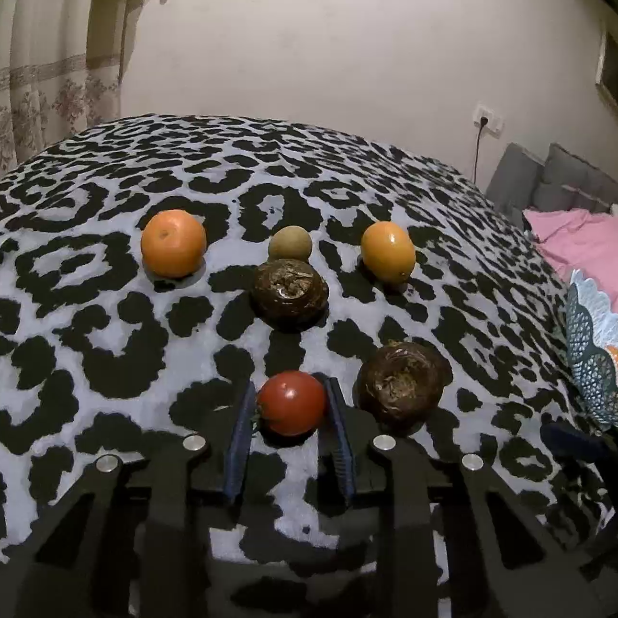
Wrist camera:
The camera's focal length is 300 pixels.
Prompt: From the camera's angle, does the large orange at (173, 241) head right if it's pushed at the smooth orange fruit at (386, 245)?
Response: yes

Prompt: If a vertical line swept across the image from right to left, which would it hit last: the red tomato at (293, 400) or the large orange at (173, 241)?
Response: the large orange

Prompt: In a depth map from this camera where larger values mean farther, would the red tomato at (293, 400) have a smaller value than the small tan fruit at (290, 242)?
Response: yes

